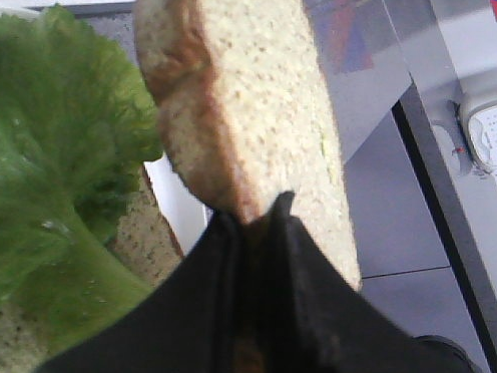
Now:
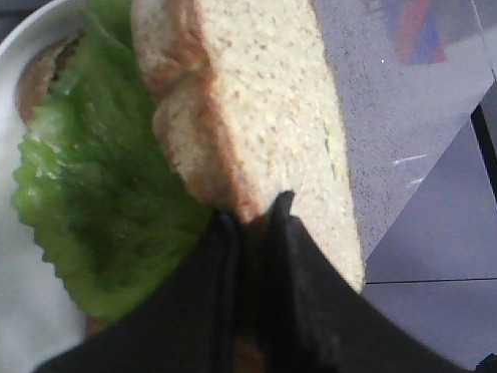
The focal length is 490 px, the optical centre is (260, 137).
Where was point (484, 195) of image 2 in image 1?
[412, 190]
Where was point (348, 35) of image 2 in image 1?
hidden
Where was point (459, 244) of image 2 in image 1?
[393, 239]
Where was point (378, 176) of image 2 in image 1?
hidden
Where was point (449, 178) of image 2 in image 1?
[379, 177]
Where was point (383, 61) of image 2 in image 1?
hidden
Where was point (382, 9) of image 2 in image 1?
hidden
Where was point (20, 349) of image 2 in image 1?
out of view
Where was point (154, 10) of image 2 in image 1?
moved
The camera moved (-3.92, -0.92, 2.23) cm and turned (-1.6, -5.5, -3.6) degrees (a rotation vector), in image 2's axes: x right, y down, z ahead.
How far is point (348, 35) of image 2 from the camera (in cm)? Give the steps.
In image 1: hidden, so can't triangulate
Depth by eye ~ 41.1 cm
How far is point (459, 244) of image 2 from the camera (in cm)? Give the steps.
In image 1: (393, 239)
Lens distortion: small
Corrected for the turn = (393, 239) rotated by (1.6, 5.5, 3.6) degrees = (438, 238)
Parallax in x = 438 - 459 = -21 px
Pixels from centre = 438 - 260 = 178 px
Depth = (focal length * move right - pixels from centre * move ahead) / parallax = (490 * (-3.92) - 178 * 2.23) / (-21) = (-1920.8 - 396.94) / (-21) = -2317.74 / (-21) = 110.4 cm
